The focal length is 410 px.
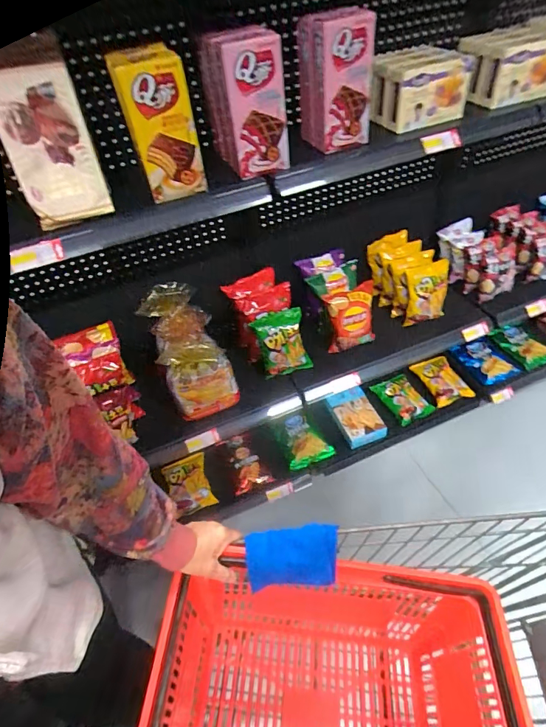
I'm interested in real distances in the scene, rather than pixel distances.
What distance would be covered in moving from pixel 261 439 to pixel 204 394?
377 millimetres

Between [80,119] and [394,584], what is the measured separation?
3.012ft

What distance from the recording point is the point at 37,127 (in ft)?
2.337

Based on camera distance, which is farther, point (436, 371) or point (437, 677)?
point (436, 371)

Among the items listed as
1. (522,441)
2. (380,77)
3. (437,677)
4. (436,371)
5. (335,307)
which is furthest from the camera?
(522,441)

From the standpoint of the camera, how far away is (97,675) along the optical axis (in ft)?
2.500

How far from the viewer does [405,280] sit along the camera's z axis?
4.135 feet

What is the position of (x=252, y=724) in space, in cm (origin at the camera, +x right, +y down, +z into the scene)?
(-3.3, 59.0, 67.5)

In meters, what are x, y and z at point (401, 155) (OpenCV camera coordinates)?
(0.276, -0.447, 0.887)

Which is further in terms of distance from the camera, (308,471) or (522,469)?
(522,469)

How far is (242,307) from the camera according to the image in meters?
1.143

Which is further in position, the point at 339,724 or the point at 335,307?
the point at 335,307

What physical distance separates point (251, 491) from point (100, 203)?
3.050ft

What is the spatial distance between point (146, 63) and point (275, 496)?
114.4cm

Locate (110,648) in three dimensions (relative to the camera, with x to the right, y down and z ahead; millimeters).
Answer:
(-314, 551, 798)

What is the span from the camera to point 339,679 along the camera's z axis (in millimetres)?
718

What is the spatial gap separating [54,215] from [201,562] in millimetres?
646

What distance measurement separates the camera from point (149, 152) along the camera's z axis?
732 mm

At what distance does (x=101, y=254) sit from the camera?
104.3 centimetres

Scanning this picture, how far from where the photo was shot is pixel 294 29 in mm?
827

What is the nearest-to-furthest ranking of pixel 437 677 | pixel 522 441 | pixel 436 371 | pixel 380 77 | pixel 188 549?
pixel 188 549, pixel 437 677, pixel 380 77, pixel 436 371, pixel 522 441

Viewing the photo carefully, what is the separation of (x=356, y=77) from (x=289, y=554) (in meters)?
0.915

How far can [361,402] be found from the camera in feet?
4.789
